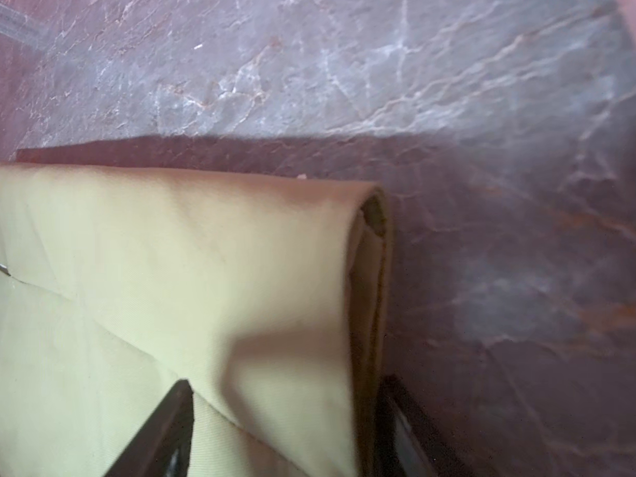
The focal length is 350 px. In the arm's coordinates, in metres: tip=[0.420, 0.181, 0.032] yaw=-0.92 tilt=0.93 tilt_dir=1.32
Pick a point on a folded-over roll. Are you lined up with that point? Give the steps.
Folded-over roll: at (105, 280)
Where the gripper would land if lowered straight down: (285, 402)
Gap right in the picture ≈ -0.106 m
Gap up in the picture ≈ 0.032 m
Picture right, in the arm's axes = (cos(yaw), sin(yaw)) = (cos(-0.92), sin(-0.92)) = (0.606, -0.796)
Picture up, in the arm's axes = (-sin(yaw), cos(yaw)) = (0.796, 0.606)
Move = gap right × picture right + gap up × picture up = -0.106 × (0.606, -0.796) + 0.032 × (0.796, 0.606) = (-0.039, 0.104) m
Target = tip + move = (0.420, 0.181) + (-0.039, 0.104) = (0.381, 0.285) m
Distance to move = √((-0.039)² + 0.104²) = 0.111 m
Lined up (within 0.02 m)? 0.111 ≥ 0.02, so no
